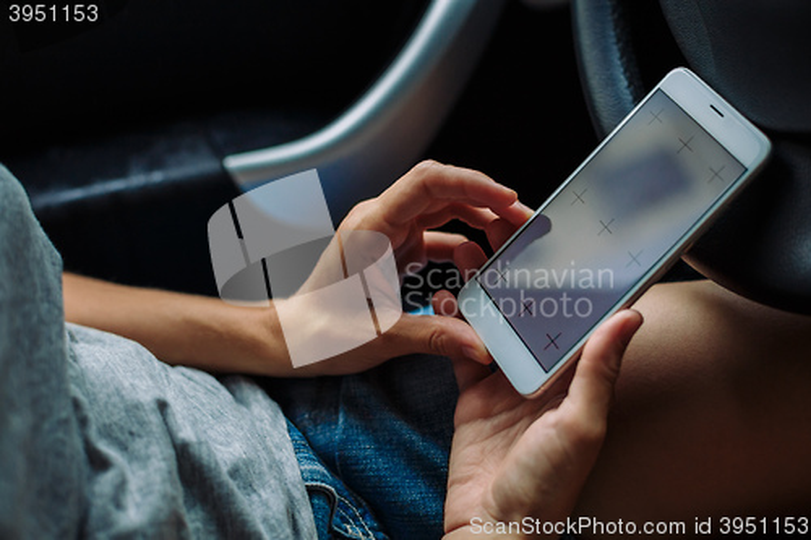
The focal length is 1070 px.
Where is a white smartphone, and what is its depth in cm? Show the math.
Location: (612, 227)
Opposite edges: (492, 354), (729, 104)
Span in the image = √((729 − 492)² + (354 − 104)²) = 344 px
Actual span ≈ 13.2 cm
Distance = focal length × actual span ÷ span in the image = 1070 × 13.2 ÷ 344 = 41.1 cm
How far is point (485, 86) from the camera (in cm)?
60.7
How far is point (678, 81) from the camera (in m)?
0.403
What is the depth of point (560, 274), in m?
0.423
